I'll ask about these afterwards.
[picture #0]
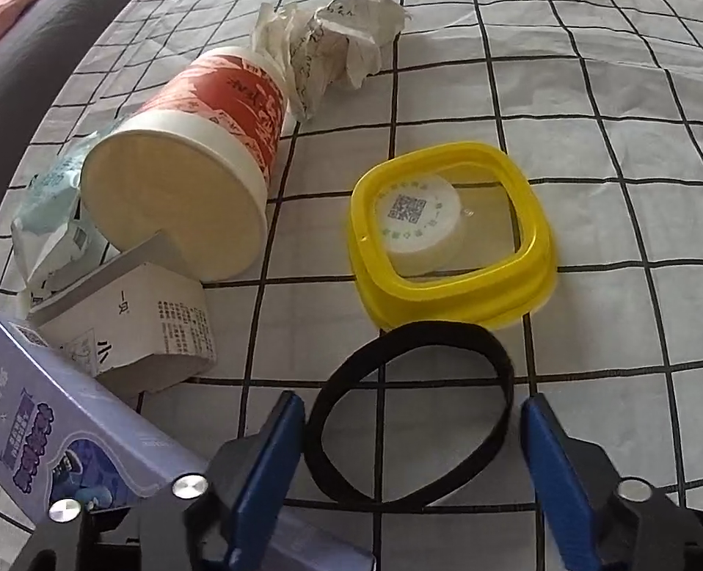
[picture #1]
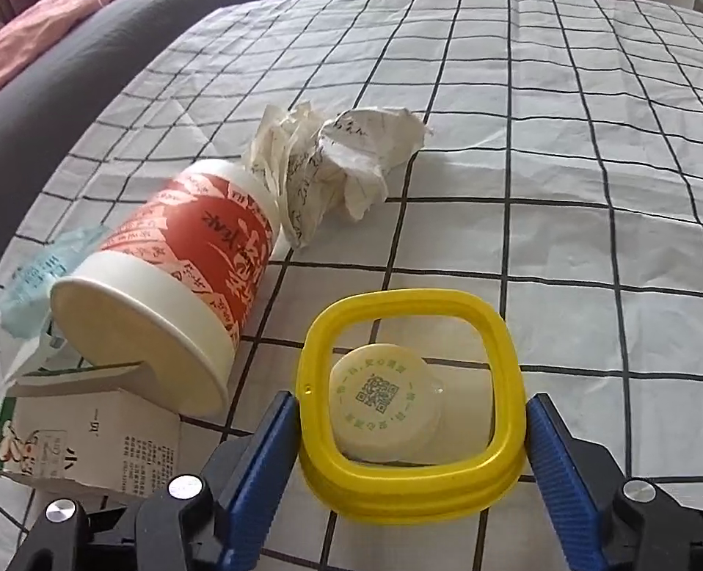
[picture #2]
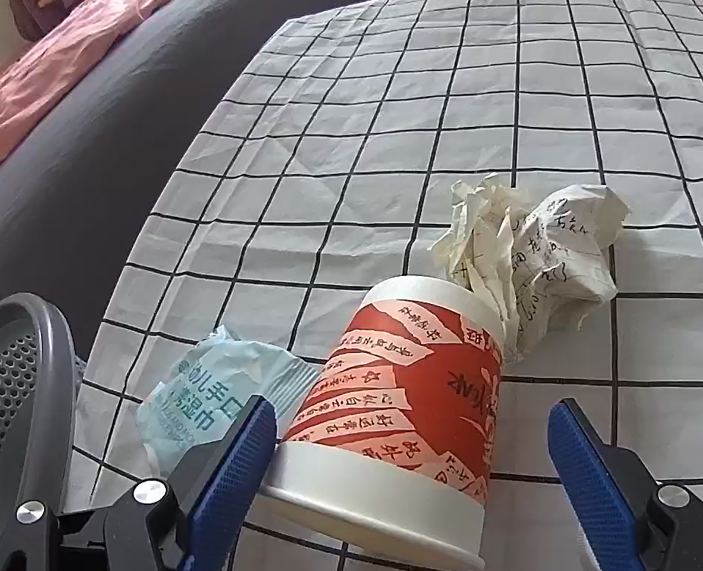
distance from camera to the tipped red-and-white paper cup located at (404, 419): 106 mm
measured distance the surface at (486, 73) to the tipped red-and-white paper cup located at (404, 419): 262 mm
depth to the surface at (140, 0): 619 mm
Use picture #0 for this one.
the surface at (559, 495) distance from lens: 79 mm
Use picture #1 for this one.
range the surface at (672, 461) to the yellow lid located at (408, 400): 93 mm
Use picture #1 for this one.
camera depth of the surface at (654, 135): 202 mm
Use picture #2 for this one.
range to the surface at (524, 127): 237 mm
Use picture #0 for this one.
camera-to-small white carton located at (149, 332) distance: 139 mm
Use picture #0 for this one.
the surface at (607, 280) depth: 135 mm
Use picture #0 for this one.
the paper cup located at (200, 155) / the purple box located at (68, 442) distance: 89 mm
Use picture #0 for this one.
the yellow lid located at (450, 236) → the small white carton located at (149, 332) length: 105 mm
